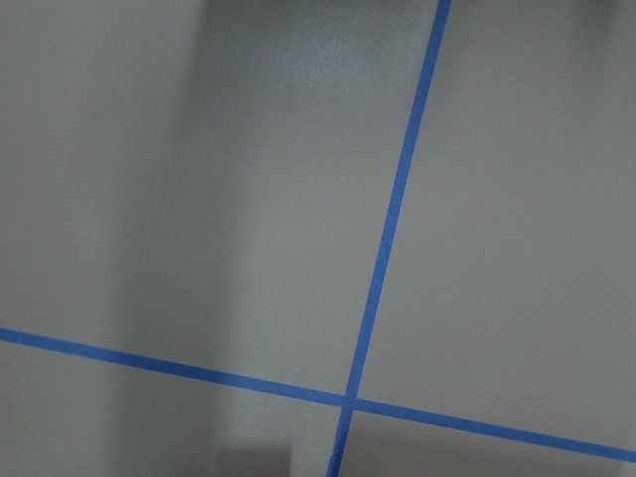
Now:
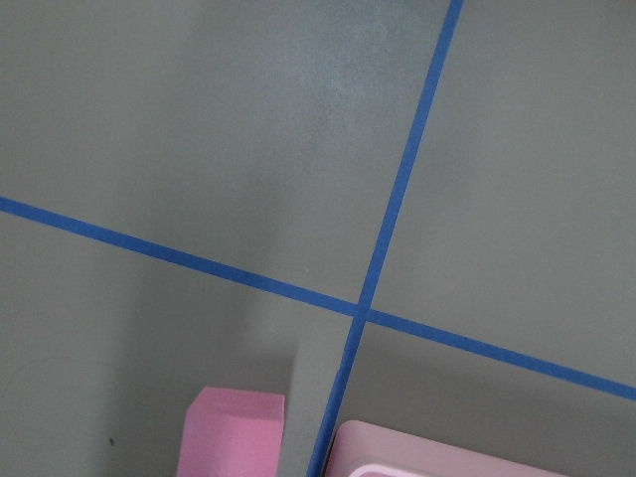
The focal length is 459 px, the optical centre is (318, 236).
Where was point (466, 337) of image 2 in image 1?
[448, 415]
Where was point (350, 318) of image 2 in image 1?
[338, 408]
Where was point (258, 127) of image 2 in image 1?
[237, 238]
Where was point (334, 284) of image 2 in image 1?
[321, 379]
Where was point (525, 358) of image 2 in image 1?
[503, 429]
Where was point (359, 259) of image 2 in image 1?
[343, 354]
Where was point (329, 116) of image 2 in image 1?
[304, 220]
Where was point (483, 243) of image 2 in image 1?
[460, 328]
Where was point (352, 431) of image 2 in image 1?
out of view
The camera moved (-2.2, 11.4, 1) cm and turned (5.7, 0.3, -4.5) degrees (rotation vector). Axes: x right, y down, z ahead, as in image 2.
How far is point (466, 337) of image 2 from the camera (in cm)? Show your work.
In image 1: (448, 415)
Lens distortion: small
With the camera's turn undone = (448, 415) rotated by (-5.7, -0.3, 4.5) degrees = (434, 480)
Shift in y = 480 - 337 = 143 px
Pixels from centre = 480 - 236 = 244 px
Depth = (focal length * move down - pixels from centre * move ahead) / shift = (459 * 11.4 - 244 * 1) / 143 = (5232.6 - 244) / 143 = 4988.6 / 143 = 34.9 cm
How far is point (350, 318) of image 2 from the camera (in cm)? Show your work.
In image 1: (338, 408)
Lens distortion: small
With the camera's turn undone = (338, 408) rotated by (-5.7, -0.3, 4.5) degrees = (320, 463)
Shift in y = 463 - 318 = 145 px
Pixels from centre = 463 - 236 = 227 px
Depth = (focal length * move down - pixels from centre * move ahead) / shift = (459 * 11.4 - 227 * 1) / 145 = (5232.6 - 227) / 145 = 5005.6 / 145 = 34.5 cm
